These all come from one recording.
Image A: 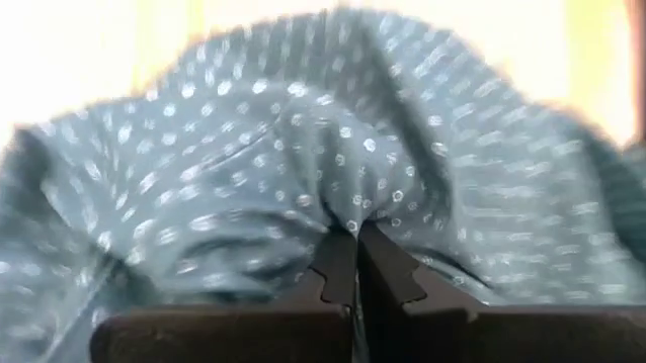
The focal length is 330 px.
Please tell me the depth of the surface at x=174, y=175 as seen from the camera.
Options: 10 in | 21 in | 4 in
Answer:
4 in
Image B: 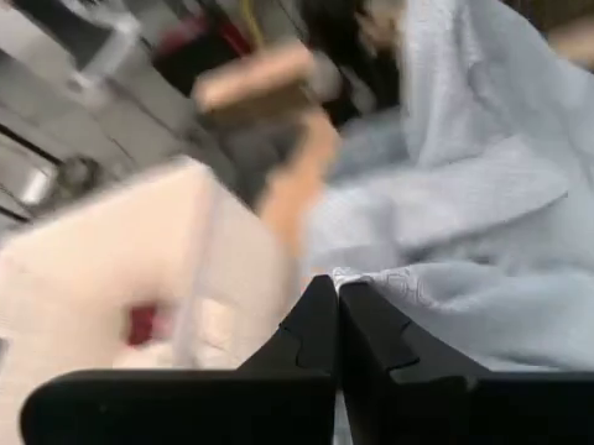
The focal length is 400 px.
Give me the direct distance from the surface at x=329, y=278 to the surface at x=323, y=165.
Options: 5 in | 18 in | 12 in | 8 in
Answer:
18 in
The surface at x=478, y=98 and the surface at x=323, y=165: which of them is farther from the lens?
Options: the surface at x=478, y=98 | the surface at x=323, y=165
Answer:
the surface at x=323, y=165
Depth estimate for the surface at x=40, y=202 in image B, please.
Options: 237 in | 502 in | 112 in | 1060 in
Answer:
112 in
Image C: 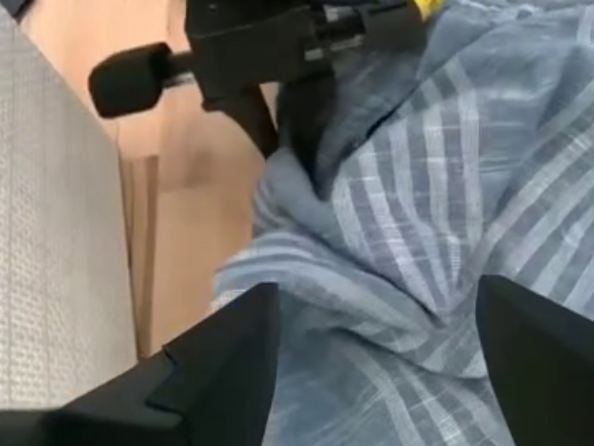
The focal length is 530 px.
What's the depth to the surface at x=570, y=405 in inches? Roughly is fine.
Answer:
3 in
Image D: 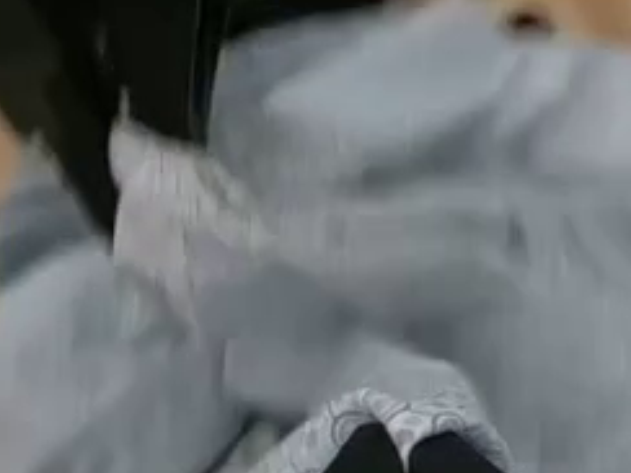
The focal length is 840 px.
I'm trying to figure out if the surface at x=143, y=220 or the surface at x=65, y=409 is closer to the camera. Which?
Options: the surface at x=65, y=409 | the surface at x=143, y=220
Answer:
the surface at x=143, y=220
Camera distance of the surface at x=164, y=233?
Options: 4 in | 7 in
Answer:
7 in
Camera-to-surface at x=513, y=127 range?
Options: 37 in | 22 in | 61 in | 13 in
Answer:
13 in
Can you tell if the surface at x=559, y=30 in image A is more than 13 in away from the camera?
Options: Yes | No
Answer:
No
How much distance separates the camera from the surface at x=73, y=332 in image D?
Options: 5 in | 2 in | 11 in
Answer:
11 in
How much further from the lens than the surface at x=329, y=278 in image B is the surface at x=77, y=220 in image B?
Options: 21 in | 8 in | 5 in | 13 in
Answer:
13 in
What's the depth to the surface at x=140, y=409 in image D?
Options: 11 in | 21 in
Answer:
11 in
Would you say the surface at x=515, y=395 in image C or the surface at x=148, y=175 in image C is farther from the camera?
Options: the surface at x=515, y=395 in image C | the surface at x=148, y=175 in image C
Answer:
the surface at x=148, y=175 in image C
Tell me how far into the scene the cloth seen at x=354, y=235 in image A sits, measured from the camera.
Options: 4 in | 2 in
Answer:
4 in
